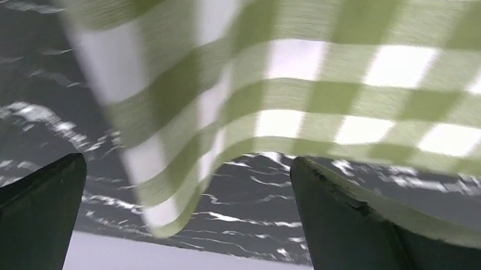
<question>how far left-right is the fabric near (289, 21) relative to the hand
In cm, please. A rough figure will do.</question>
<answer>right by 4 centimeters</answer>
